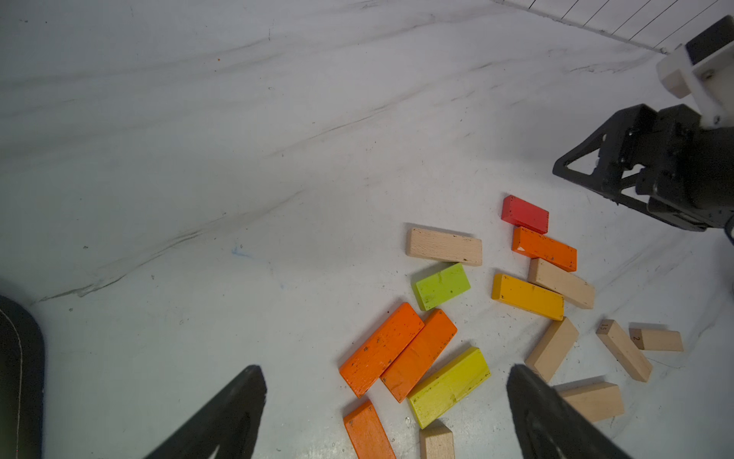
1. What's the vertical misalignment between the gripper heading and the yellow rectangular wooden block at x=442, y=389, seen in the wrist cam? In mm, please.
157 mm down
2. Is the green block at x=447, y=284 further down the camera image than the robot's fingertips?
no
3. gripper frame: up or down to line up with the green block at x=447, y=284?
down
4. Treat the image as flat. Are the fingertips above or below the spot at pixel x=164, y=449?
above
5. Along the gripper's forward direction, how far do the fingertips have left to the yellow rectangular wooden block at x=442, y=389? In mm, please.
98 mm
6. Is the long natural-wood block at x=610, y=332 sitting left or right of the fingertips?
right
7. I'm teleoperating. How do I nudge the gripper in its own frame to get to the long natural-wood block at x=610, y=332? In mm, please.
291 mm to the right, 167 mm down, 174 mm forward
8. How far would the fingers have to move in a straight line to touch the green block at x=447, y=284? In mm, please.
199 mm
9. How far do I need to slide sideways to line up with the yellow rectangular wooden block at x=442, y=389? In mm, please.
61 mm to the right
